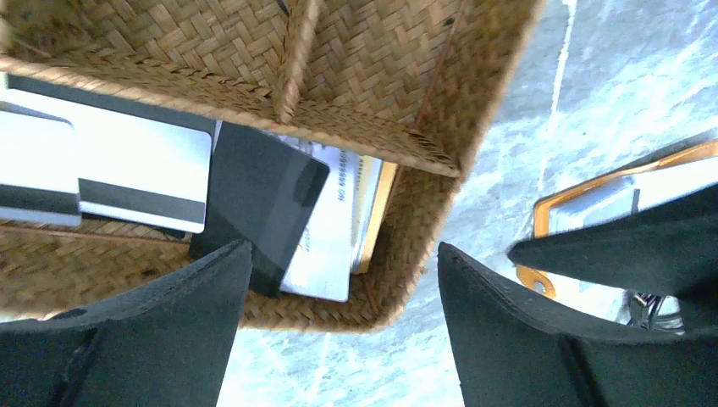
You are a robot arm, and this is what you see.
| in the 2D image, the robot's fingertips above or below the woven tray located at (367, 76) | below |
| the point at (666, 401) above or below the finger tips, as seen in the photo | below |
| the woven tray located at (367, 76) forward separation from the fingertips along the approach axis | 10 cm |
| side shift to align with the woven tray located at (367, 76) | 1 cm to the right |
